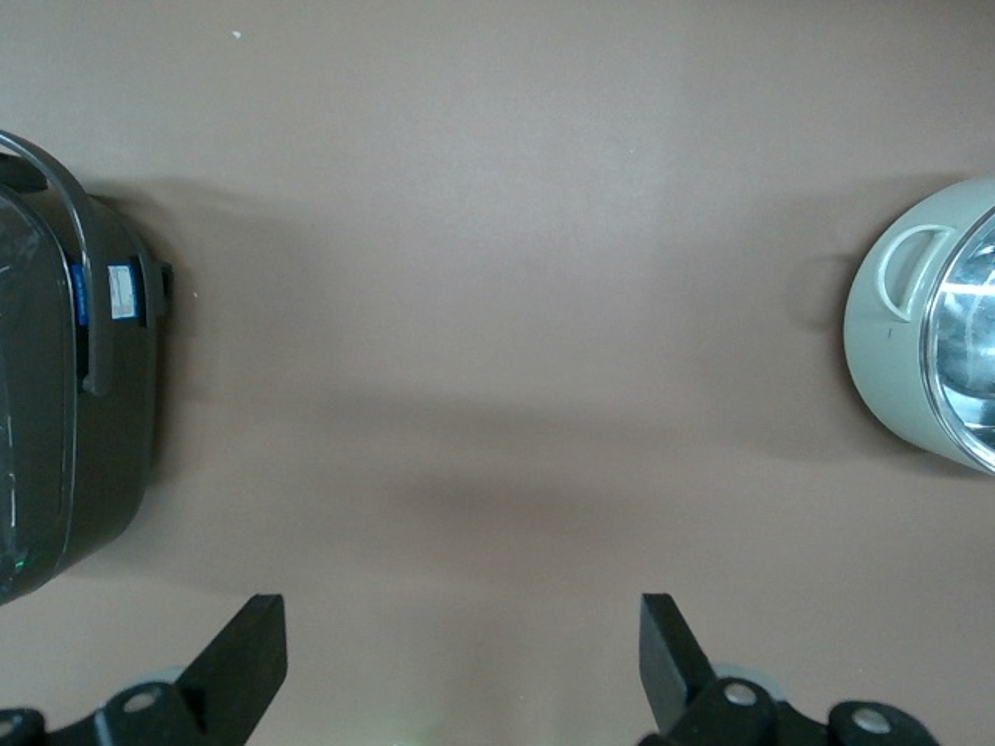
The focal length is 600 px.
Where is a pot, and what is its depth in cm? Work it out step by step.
Position in the image: (879, 342)
Opposite edges: (918, 204), (918, 446)
Size in the image = 446 - 204 = 242 px
Real size ≈ 20.3 cm
Distance from the camera = focal length × real size / size in the image = 600 × 20.3 / 242 = 50.3 cm
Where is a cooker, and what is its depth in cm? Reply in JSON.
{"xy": [78, 404], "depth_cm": 46.3}
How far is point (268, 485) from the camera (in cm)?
61.8
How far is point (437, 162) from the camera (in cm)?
55.6
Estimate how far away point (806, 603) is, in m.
0.606
